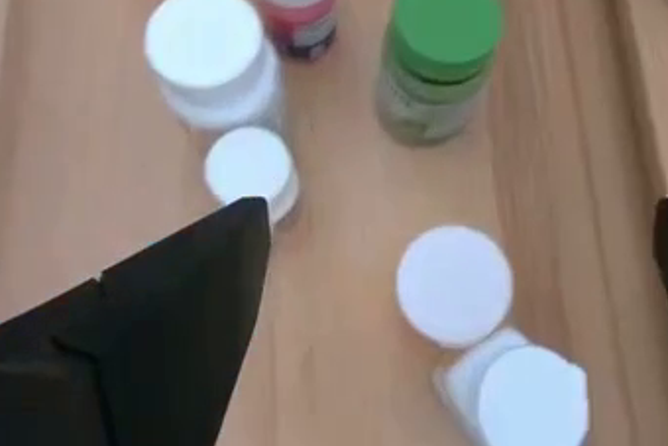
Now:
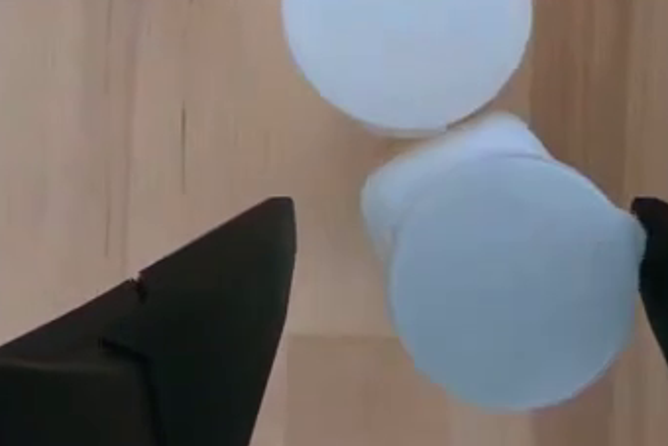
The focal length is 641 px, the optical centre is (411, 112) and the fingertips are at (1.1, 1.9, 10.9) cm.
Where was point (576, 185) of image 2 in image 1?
[550, 358]
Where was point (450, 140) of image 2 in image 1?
[483, 344]
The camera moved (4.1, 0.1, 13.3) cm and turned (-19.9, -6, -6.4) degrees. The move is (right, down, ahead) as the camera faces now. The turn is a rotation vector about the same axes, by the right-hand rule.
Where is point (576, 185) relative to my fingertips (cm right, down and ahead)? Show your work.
In image 1: (550, 358)
Lens distortion: small
With the camera's turn undone = (550, 358) rotated by (19.9, 6, 6.4) degrees = (595, 144)
Disparity in y = 144 − 185 = -41 px
Pixels from centre = 144 − 112 = 32 px
Depth = (focal length × move down − pixels from centre × move ahead) / disparity = (641 × 0.1 − 32 × 13.3) / (-41) = (64.1 − 425.6) / (-41) = -361.5 / (-41) = 8.8 cm
Right of the camera = (x − centre x) × depth / focal length = (576 − 411) × 8.8 / 641 = 2.3 cm
Down from the camera = (y − centre y) × depth / focal length = (185 − 112) × 8.8 / 641 = 1.0 cm
From the fingertips = (right, down, depth) − fingertips = (2.3, 1.0, 8.8) − (1.1, 1.9, 10.9) = (1.2, -0.9, -2.1) cm
Would the fingertips close on that exact spot? maybe
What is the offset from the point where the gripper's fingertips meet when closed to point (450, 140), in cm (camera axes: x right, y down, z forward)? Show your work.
In image 1: (483, 344)
Lens distortion: small
With the camera's turn undone = (483, 344) rotated by (19.9, 6, 6.4) degrees = (533, 124)
Disparity in x = 533 − 450 = 83 px
Pixels from centre = 533 − 411 = 122 px
Depth = (focal length × move right − pixels from centre × move ahead) / disparity = (641 × 4.1 − 122 × 13.3) / 83 = (2628.1 − 1622.6) / 83 = 1005.5 / 83 = 12.1 cm
Right of the camera = (x − centre x) × depth / focal length = (450 − 411) × 12.1 / 641 = 0.7 cm
Down from the camera = (y − centre y) × depth / focal length = (140 − 112) × 12.1 / 641 = 0.5 cm
From the fingertips = (right, down, depth) − fingertips = (0.7, 0.5, 12.1) − (1.1, 1.9, 10.9) = (-0.4, -1.4, 1.2) cm
Would the fingertips close on that exact spot? no
